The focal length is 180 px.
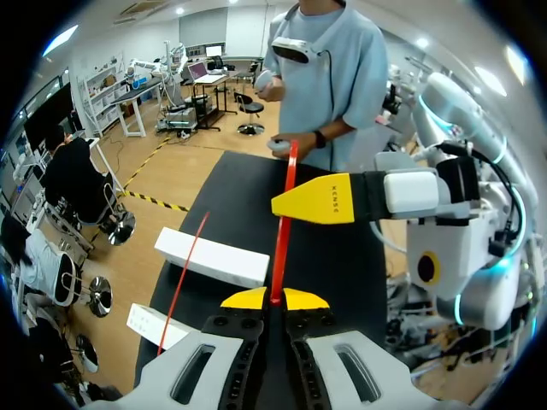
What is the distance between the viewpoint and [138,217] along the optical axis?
135.1 cm

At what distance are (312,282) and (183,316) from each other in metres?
0.367

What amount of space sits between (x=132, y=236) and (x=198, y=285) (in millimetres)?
1365

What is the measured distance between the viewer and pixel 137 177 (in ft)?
5.373

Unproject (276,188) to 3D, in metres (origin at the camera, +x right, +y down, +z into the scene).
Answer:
(-0.004, -0.083, 0.662)

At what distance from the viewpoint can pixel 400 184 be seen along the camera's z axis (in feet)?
0.252

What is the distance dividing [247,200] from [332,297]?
41.3 cm

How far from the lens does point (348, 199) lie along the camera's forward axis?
9.0 cm

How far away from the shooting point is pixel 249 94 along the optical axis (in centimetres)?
321.7

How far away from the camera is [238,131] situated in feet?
7.546

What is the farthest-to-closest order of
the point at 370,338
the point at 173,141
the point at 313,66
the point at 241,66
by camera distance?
the point at 241,66 → the point at 173,141 → the point at 313,66 → the point at 370,338

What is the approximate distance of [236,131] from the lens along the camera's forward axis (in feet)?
7.558

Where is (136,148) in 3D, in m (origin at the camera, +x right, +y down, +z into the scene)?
(-2.093, -0.933, 1.958)

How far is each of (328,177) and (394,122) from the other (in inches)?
102.30

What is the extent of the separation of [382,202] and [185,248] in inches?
15.83

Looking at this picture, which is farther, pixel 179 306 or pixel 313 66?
pixel 313 66

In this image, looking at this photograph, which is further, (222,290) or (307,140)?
(307,140)

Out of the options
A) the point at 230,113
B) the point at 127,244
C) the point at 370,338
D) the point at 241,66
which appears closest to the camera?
the point at 370,338

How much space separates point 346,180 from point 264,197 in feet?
1.793

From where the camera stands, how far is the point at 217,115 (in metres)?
2.527

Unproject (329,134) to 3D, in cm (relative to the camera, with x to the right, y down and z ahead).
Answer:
(17.7, -26.2, 56.4)

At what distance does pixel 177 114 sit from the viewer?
77.14 inches

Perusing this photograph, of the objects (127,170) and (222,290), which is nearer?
(222,290)
